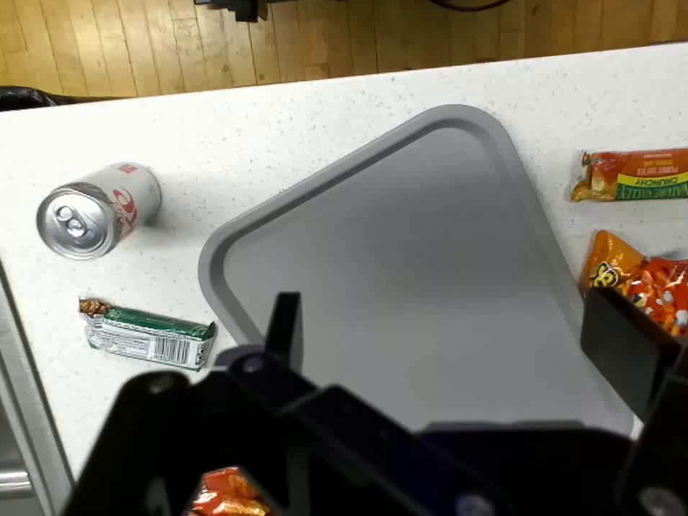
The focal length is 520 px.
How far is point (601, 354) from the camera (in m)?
0.150
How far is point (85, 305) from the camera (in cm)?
49.2
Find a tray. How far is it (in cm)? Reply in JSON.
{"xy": [408, 240], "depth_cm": 48.4}
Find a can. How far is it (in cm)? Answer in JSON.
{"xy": [92, 211], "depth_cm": 37.0}
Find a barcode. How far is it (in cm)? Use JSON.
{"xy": [172, 348], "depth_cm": 49.8}
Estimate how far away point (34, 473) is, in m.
0.566
